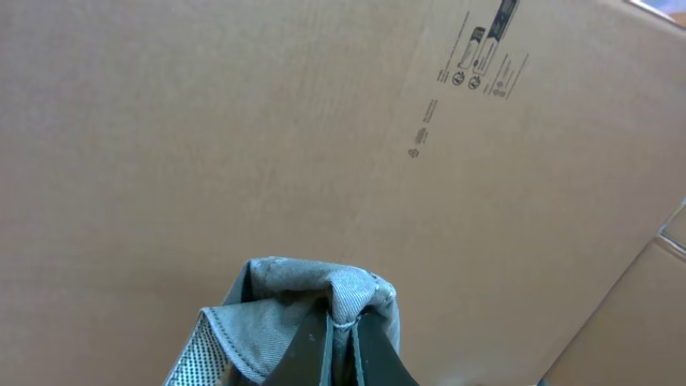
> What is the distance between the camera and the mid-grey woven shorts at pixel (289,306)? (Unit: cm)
11.0 centimetres.
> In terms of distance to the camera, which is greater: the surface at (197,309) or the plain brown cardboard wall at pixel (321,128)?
The surface at (197,309).
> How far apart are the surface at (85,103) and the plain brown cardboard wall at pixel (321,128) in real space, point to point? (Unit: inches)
9.1 inches.
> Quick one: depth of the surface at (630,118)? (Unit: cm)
53.9 centimetres.
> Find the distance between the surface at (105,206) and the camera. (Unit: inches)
14.9 inches.
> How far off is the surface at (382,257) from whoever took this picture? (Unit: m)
0.529 metres.
